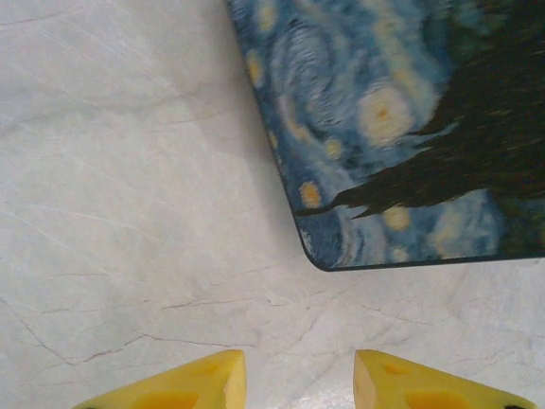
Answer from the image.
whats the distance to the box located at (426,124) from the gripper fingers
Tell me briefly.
Something like 93 mm.
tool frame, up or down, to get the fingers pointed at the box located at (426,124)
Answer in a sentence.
You'd move up.
